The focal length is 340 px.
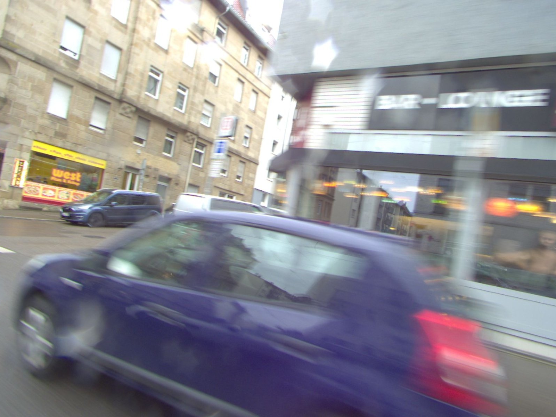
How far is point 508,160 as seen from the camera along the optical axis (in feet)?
17.3

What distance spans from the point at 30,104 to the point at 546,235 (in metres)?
21.0

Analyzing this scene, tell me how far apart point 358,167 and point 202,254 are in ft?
12.3

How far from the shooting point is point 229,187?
30.4m

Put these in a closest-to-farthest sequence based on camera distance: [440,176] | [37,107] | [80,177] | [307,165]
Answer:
[440,176] < [307,165] < [37,107] < [80,177]

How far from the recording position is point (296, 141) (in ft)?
27.0

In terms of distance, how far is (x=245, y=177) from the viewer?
3221 cm

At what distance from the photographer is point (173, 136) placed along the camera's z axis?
81.4 feet

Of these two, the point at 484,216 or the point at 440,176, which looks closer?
the point at 484,216

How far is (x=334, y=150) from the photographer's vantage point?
6.49 m

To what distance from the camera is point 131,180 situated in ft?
82.3

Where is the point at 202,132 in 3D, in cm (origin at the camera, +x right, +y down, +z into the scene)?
(-587, -566, 2680)

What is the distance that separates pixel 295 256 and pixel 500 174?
393cm

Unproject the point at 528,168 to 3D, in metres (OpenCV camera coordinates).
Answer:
(3.60, -0.55, 4.91)

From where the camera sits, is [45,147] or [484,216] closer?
[484,216]

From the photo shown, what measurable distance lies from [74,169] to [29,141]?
22.6ft

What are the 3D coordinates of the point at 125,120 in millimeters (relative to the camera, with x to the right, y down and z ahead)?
(-9335, -5178, 21267)

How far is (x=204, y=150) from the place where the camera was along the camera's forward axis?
1087 inches

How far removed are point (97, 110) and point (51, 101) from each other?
2465mm

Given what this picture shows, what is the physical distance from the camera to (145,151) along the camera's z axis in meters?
22.7

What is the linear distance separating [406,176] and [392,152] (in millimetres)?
504

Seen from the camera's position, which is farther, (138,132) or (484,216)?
(138,132)

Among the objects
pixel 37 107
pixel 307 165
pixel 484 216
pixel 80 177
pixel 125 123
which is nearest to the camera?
pixel 484 216
